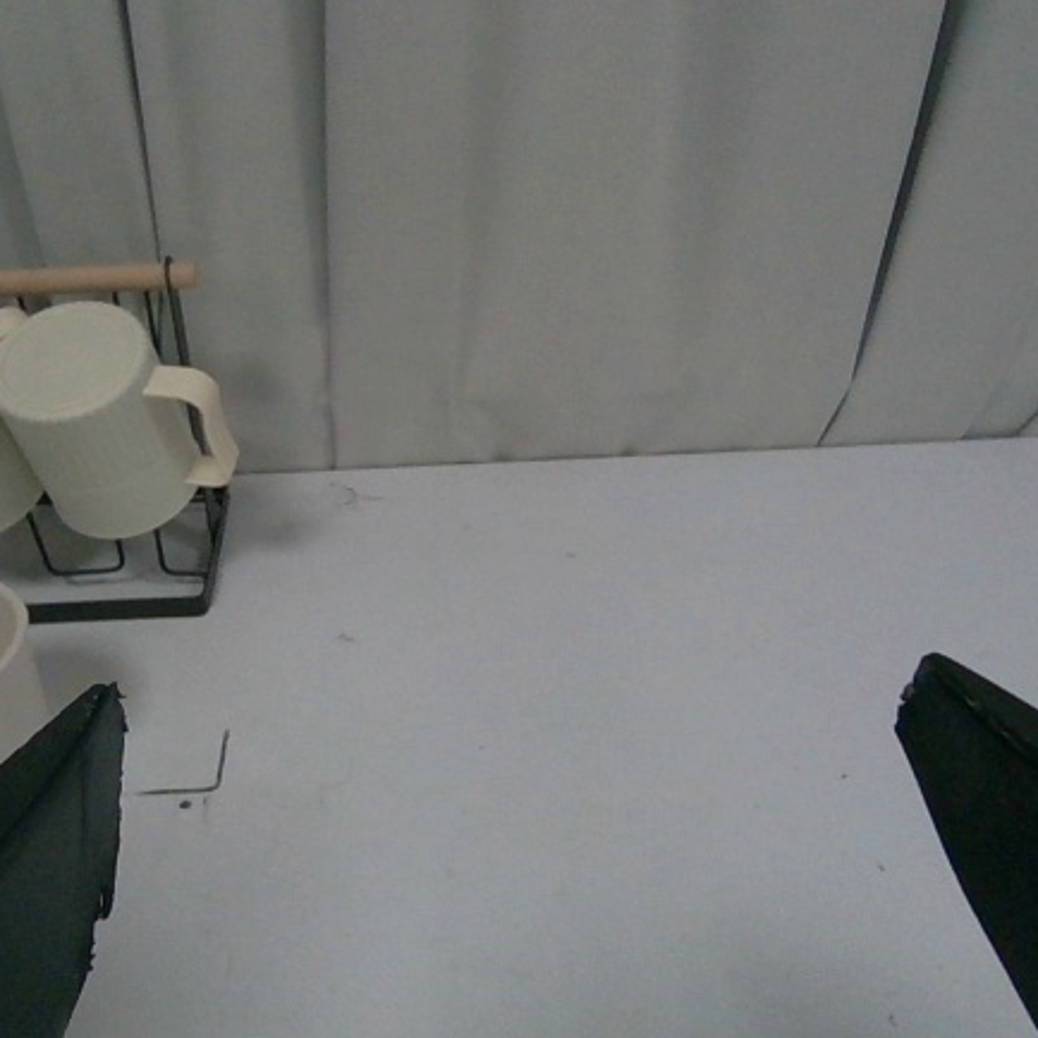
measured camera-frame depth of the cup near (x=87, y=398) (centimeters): 42.2
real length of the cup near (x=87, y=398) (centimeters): 11.8
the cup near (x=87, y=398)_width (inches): 3.3
